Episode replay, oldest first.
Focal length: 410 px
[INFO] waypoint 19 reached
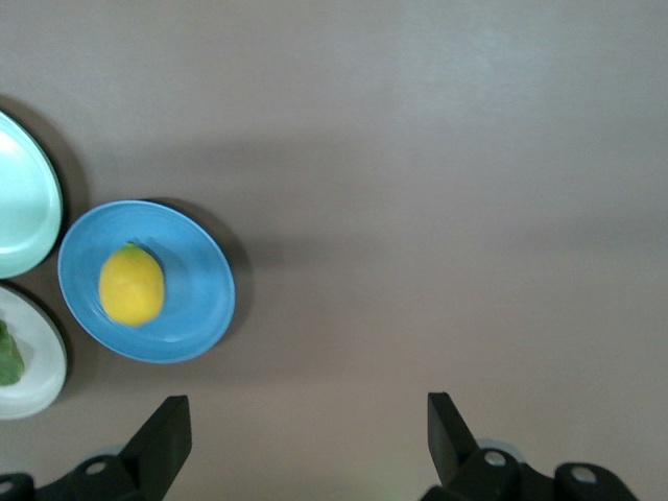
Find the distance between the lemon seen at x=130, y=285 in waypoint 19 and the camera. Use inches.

16.2 inches

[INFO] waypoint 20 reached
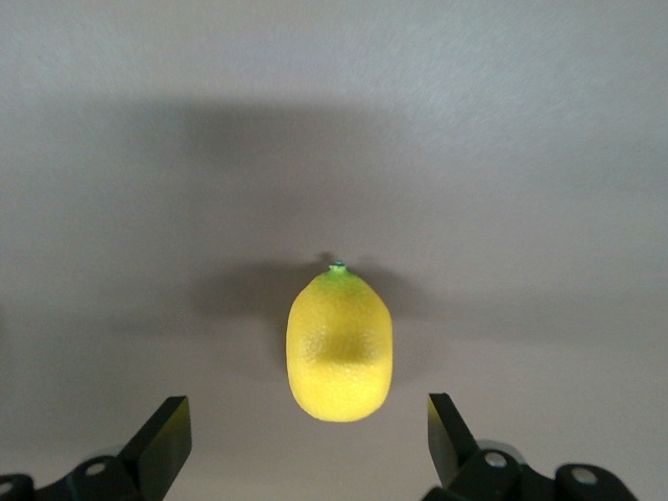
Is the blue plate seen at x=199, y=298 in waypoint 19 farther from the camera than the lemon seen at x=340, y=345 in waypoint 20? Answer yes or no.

Yes

